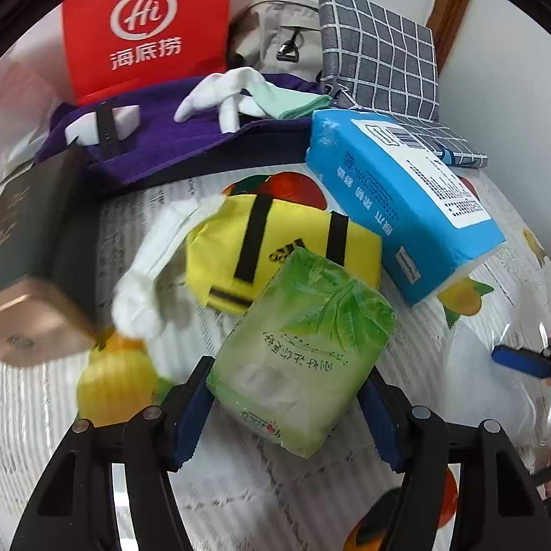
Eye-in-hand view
1. From the camera's view, the big blue tissue pack at (400, 199) is not on which side of the white sock at (150, 276): left or right? Answer in JSON.
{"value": "left"}
2. If someone behind the camera can't find the big blue tissue pack at (400, 199), should I say check to the right or left of the white sock at (150, 276)? Answer in JSON.
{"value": "right"}
